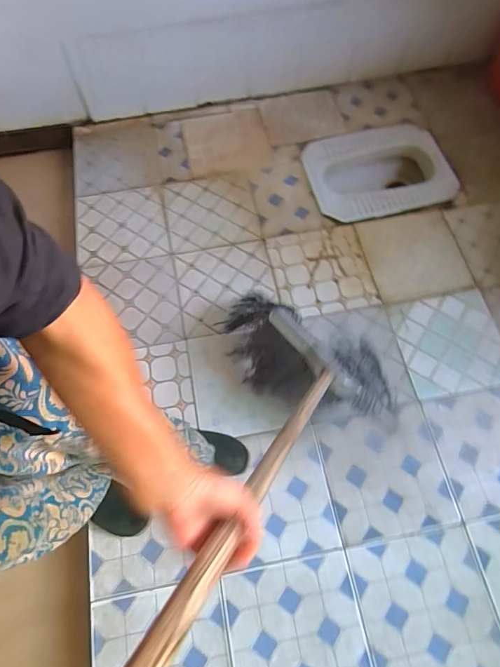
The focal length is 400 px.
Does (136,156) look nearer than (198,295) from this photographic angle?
No

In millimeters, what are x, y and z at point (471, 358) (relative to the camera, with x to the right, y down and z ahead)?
(628, 71, 1140)

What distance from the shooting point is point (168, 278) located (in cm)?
125.1

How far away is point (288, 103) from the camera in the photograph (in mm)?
1601

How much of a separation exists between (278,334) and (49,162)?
1.125 m

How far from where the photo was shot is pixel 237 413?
1.101 metres

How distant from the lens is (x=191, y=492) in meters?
0.368

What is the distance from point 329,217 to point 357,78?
67.1cm

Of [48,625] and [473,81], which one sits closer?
[48,625]

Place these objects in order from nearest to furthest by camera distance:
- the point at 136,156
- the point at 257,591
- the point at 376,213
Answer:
the point at 257,591
the point at 376,213
the point at 136,156

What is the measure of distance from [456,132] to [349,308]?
0.932m

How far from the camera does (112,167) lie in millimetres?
1469

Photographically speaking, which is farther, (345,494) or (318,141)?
(318,141)

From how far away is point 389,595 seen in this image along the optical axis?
92.1cm

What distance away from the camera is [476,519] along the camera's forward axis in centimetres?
98.1

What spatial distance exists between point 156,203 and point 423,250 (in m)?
0.905

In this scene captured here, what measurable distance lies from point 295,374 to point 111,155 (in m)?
1.170

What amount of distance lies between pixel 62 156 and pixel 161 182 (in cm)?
40.0

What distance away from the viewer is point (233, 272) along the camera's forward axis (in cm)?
125.3

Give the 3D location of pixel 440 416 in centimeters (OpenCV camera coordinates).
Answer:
(51.1, 22.3, 107.9)

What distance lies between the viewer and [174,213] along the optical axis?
135.8cm

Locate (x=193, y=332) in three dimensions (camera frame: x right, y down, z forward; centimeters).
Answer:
(-16.6, -0.2, 117.7)

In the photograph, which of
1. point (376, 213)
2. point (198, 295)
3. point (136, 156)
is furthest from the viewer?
point (136, 156)
